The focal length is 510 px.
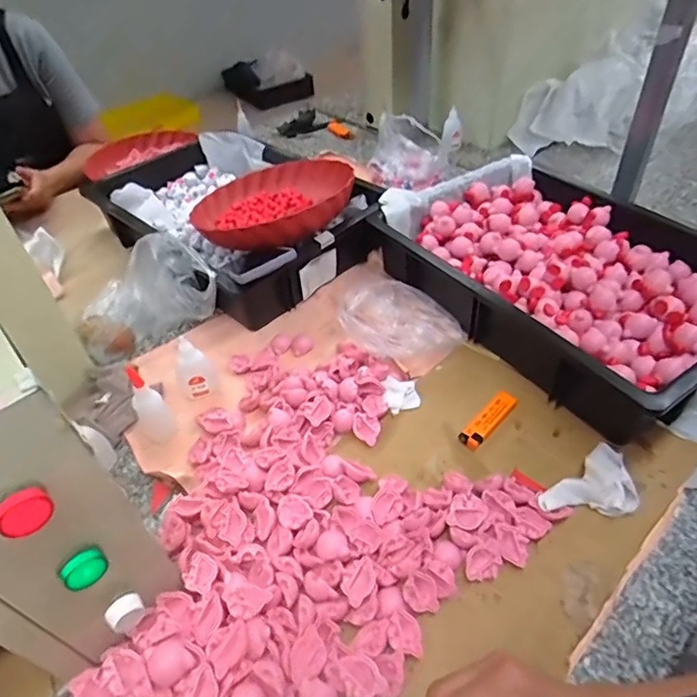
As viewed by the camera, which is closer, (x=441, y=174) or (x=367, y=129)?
(x=441, y=174)

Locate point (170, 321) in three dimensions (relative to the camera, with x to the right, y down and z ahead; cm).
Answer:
(-24.8, -3.8, 70.8)

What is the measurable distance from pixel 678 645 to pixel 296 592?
313 millimetres

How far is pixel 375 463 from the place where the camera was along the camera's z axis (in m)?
0.546

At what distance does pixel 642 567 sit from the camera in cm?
45.6

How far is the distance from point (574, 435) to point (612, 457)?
45 mm

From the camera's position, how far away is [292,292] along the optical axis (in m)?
0.724

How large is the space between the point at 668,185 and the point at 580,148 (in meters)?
0.207

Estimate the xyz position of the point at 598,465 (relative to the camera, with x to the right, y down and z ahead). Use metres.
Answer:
(0.246, 0.115, 0.501)

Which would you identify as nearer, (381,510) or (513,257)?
(381,510)

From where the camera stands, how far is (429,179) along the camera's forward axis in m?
0.991

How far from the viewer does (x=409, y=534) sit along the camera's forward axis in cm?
46.7

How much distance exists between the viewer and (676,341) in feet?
1.840

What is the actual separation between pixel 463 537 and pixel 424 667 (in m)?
0.110

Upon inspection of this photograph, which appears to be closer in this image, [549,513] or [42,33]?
[549,513]

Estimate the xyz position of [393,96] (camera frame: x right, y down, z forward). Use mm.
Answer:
(100, -562, 1139)

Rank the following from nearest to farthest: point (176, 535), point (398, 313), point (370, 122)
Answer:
point (176, 535) → point (398, 313) → point (370, 122)

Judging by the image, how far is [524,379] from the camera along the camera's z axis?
1.998 feet

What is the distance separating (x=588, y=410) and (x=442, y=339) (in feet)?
0.592

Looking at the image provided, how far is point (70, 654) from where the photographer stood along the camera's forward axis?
385mm

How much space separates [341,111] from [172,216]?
0.674m

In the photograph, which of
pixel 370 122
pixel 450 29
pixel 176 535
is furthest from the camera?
pixel 370 122

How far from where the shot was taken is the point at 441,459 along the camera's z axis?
21.58 inches
